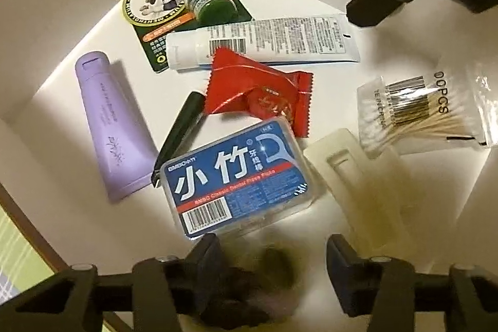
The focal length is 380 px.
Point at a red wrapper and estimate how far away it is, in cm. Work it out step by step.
Position in the image: (241, 84)
Edge pixels: (209, 79), (309, 104)
Size in the image = √((309 - 209)² + (104 - 79)²) = 103 px
Real size ≈ 7.0 cm
Distance = focal length × real size / size in the image = 380 × 7.0 / 103 = 25.8 cm
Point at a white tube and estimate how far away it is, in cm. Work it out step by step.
Position in the image: (307, 38)
Edge pixels: (166, 46), (353, 37)
Size in the image = √((353 - 166)² + (46 - 37)²) = 187 px
Real size ≈ 13.9 cm
Distance = focal length × real size / size in the image = 380 × 13.9 / 187 = 28.2 cm
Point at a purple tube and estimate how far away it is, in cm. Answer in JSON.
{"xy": [124, 144], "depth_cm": 25.1}
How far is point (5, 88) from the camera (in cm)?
25.5
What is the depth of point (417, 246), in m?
0.23
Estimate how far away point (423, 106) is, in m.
0.22
